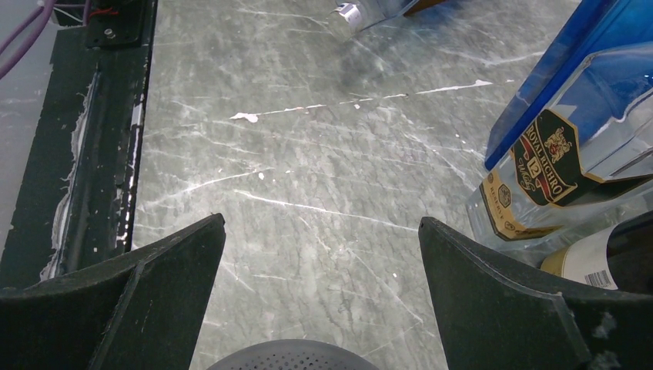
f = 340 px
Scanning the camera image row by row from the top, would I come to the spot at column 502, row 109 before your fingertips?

yes

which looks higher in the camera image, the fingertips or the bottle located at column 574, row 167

the bottle located at column 574, row 167

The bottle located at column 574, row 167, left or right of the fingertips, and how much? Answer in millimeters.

146 mm right

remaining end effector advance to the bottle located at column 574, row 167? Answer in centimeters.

4.9 cm

